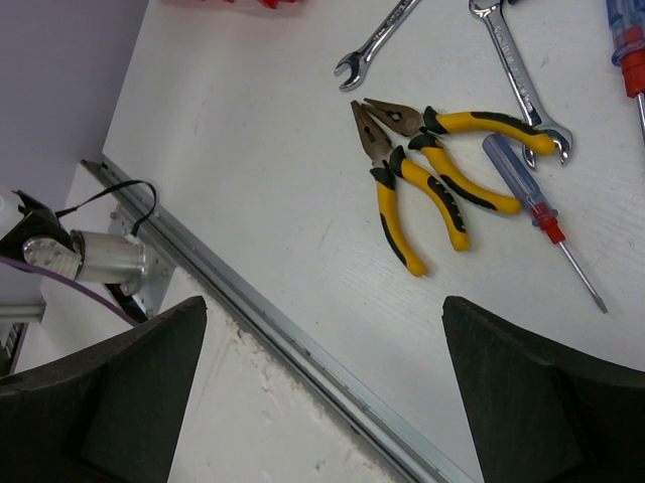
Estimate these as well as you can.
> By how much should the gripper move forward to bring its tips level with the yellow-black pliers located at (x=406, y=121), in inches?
7.5 in
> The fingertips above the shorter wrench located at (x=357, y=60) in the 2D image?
no
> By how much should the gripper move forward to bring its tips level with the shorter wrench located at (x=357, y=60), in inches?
10.7 in
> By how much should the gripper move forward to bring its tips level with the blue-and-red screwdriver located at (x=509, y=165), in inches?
4.9 in
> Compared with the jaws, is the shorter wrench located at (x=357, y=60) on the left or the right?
right
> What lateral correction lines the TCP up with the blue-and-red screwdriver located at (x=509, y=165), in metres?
right: 0.120 m
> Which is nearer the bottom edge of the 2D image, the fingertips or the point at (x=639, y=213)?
the fingertips
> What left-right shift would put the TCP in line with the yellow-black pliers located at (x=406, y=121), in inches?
right: 2.5 in
